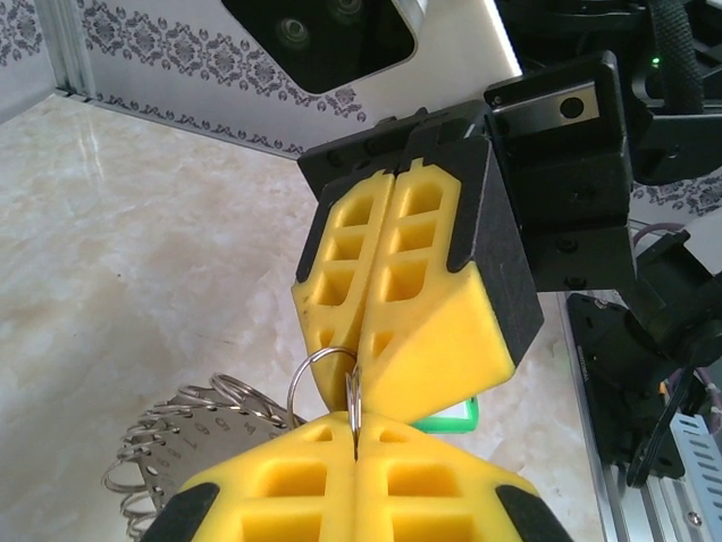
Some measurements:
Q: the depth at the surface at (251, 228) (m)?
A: 0.494 meters
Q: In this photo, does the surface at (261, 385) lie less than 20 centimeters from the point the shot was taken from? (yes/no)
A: no
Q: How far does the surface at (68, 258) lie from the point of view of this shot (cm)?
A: 41.3 centimeters
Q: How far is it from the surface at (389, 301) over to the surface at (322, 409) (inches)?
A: 10.8 inches
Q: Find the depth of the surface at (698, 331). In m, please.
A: 0.335 meters
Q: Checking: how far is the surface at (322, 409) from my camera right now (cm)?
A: 35.5 centimeters
